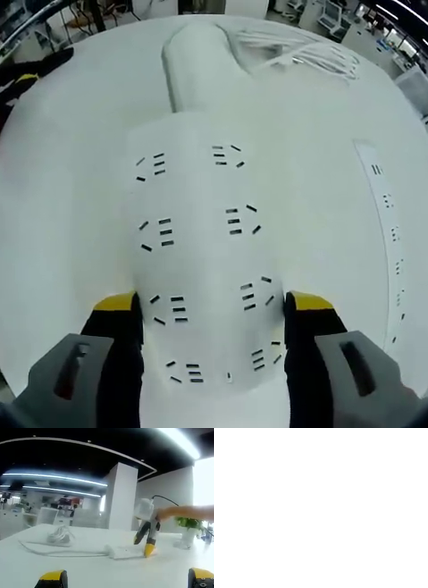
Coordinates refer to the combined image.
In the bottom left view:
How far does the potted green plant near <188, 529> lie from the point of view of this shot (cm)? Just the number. 82.6
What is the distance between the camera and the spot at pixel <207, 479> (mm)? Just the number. 1536
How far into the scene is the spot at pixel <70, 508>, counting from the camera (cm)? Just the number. 510.8
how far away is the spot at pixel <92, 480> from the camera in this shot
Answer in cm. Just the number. 487.0
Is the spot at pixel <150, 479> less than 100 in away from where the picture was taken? No.
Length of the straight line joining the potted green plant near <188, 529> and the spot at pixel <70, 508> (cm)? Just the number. 497.7
